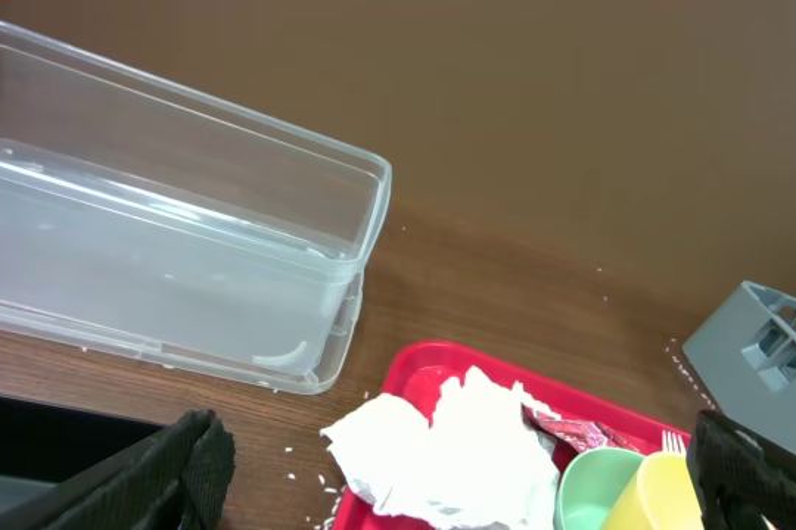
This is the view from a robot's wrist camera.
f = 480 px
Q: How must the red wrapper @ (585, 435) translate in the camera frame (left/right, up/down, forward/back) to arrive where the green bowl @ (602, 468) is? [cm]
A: right: 0.0, down: 0.8, back: 3.9
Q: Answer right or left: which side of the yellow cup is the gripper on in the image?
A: left
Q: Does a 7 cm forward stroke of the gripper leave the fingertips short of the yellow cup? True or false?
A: true
